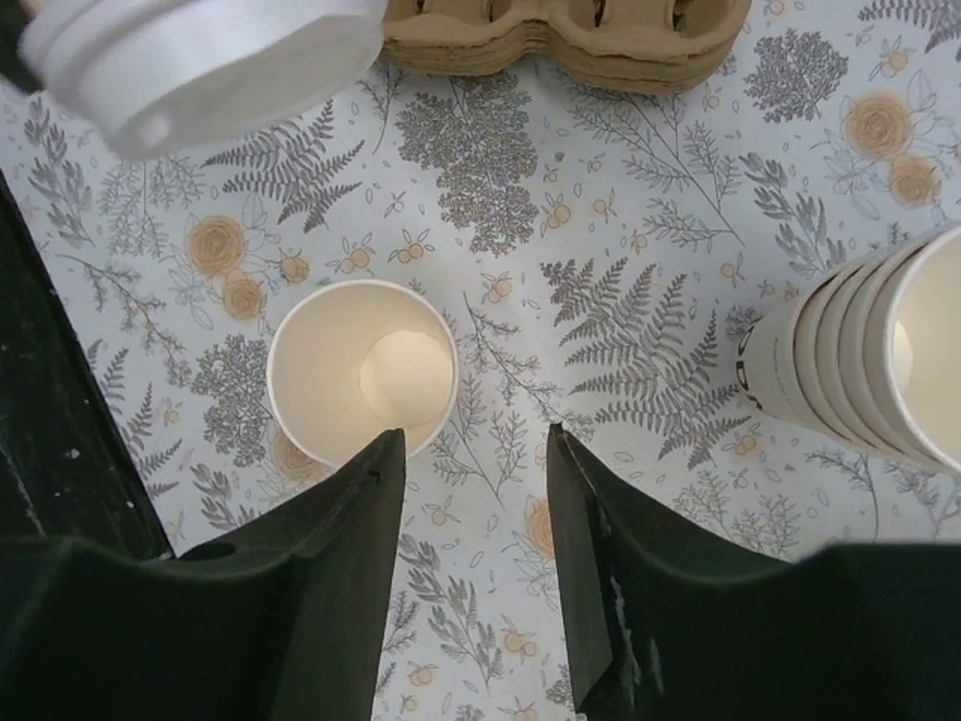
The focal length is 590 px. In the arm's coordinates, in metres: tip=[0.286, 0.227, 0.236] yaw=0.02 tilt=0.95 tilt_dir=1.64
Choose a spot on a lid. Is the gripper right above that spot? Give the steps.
Lid: pixel (168, 75)
Where the gripper would land: (507, 426)
Error right in the image ≈ -0.061 m
Error up in the image ≈ 0.077 m
Image right, in the arm's axes = (cos(yaw), sin(yaw)) = (cos(0.02), sin(0.02)) = (1.000, 0.020)
Image up, in the arm's axes = (-sin(yaw), cos(yaw)) = (-0.020, 1.000)
Move = error right × image right + error up × image up = -0.061 × (1.000, 0.020) + 0.077 × (-0.020, 1.000) = (-0.063, 0.076) m
Target = tip + move = (0.286, 0.227) + (-0.063, 0.076) = (0.223, 0.303) m
Length of the move = √((-0.063)² + 0.076²) = 0.099 m
Lined up (within 0.02 m)? 0.099 ≥ 0.02, so no
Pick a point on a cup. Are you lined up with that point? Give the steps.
Cup: pixel (362, 361)
Where the gripper would land: (507, 426)
Error right in the image ≈ -0.092 m
Error up in the image ≈ 0.041 m
Image right, in the arm's axes = (cos(yaw), sin(yaw)) = (cos(0.02), sin(0.02)) = (1.000, 0.020)
Image up, in the arm's axes = (-sin(yaw), cos(yaw)) = (-0.020, 1.000)
Move = error right × image right + error up × image up = -0.092 × (1.000, 0.020) + 0.041 × (-0.020, 1.000) = (-0.093, 0.039) m
Target = tip + move = (0.286, 0.227) + (-0.093, 0.039) = (0.193, 0.266) m
Length of the move = √((-0.093)² + 0.039²) = 0.101 m
Lined up (within 0.02 m)? 0.101 ≥ 0.02, so no
